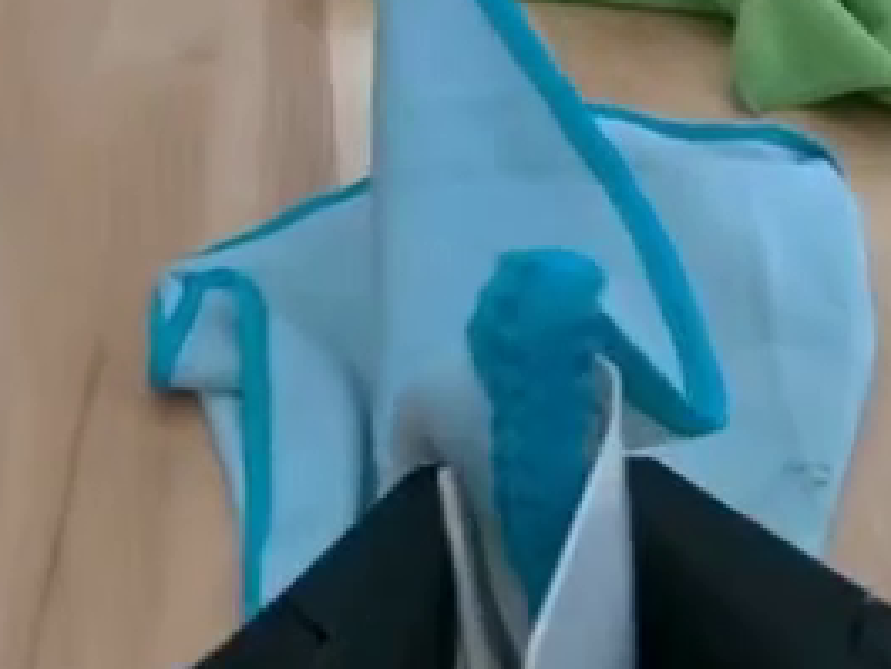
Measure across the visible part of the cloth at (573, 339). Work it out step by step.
Actual size ≈ 18.2 cm
Endpoints: (307, 202), (839, 476)
Apparent size = √((839 - 307)² + (476 - 202)²) = 598 px
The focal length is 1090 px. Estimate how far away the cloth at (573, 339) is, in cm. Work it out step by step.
Distance from the camera = focal length · actual size / apparent size = 1090 · 18.2 / 598 = 33.2 cm
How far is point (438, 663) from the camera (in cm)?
8.0
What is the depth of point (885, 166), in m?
0.408
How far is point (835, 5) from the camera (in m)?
0.425
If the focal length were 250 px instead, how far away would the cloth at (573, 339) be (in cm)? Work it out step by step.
Distance from the camera = focal length · actual size / apparent size = 250 · 18.2 / 598 = 7.6 cm
